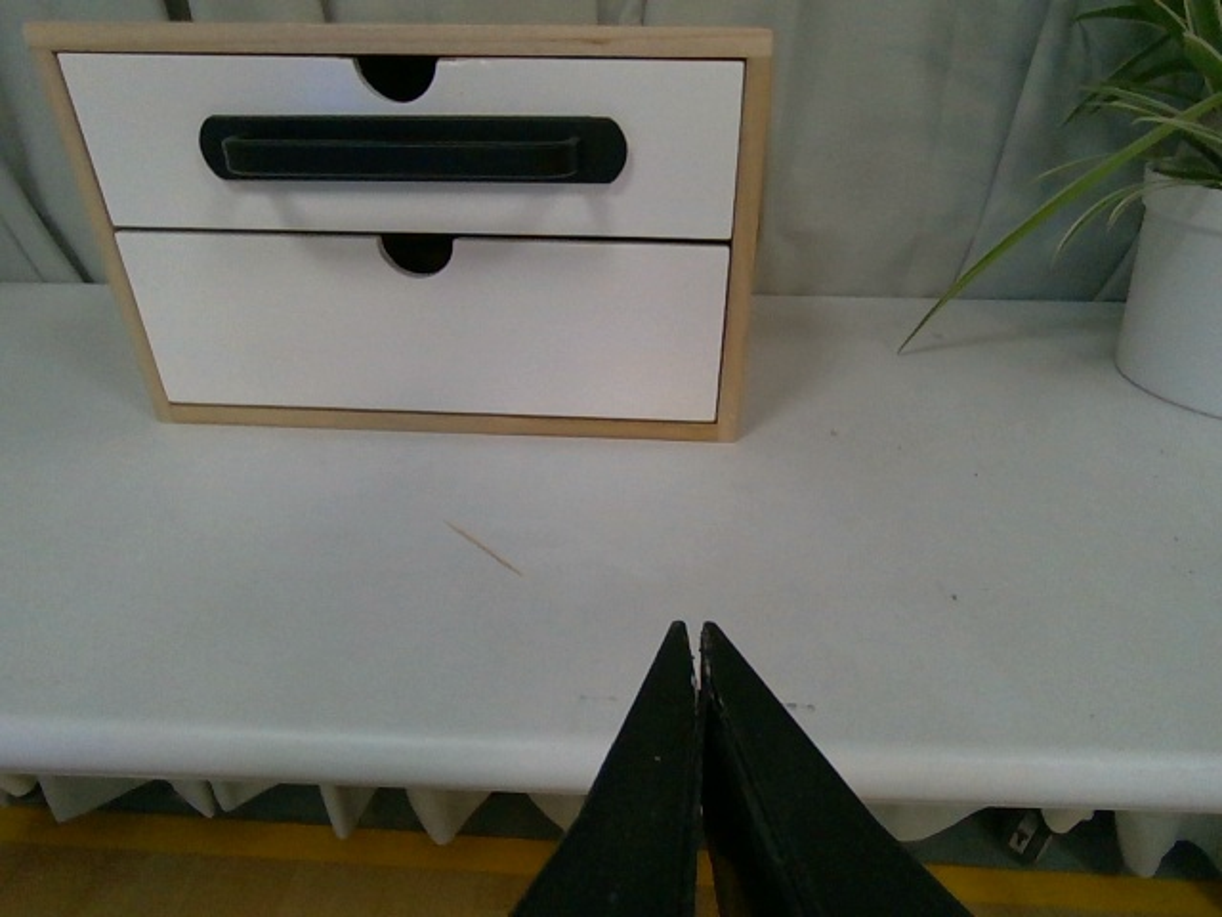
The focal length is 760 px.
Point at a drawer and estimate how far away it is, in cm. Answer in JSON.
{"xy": [527, 325], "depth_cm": 40.5}
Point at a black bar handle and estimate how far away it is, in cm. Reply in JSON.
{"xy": [545, 151], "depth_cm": 33.3}
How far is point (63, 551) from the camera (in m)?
0.359
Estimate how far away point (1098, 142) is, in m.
0.561
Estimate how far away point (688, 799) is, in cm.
6.8
